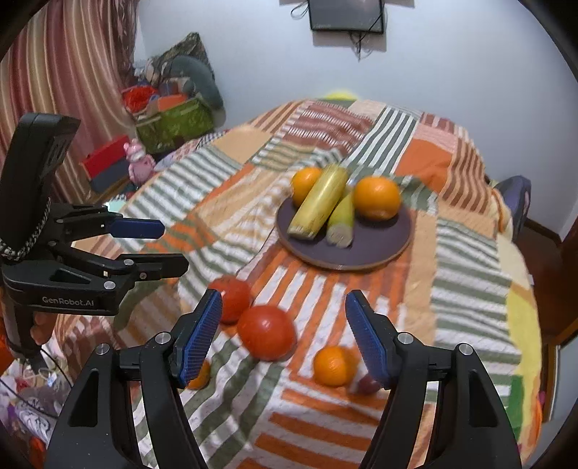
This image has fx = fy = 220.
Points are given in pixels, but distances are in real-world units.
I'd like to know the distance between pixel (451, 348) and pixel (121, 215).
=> 33.1 cm.
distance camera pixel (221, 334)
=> 19.5 cm.
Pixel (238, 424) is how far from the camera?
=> 11.7 cm.
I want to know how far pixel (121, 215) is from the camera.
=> 16.5 cm.
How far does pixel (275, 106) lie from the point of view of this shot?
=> 130.1 cm.
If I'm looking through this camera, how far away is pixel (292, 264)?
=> 26.3 cm.
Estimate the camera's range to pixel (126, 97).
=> 111.9 cm.
